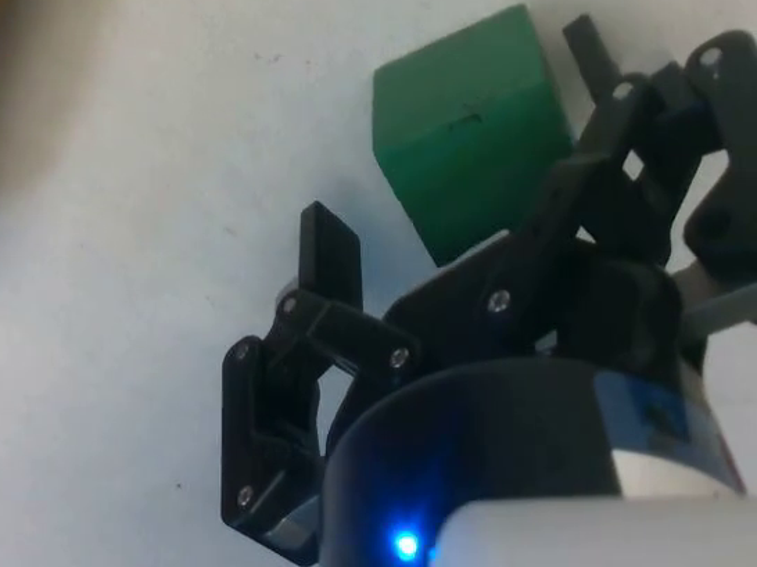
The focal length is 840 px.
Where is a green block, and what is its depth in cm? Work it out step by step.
Position in the image: (473, 131)
Edges: (385, 177), (558, 98)
Apparent span = √((558 − 385)² + (177 − 98)²) = 190 px
Real span ≈ 5.0 cm
Depth = focal length × real span / apparent span = 840 × 5.0 / 190 = 22.1 cm
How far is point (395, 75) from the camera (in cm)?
25.7
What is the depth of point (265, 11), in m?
0.26
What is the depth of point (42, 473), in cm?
42.2
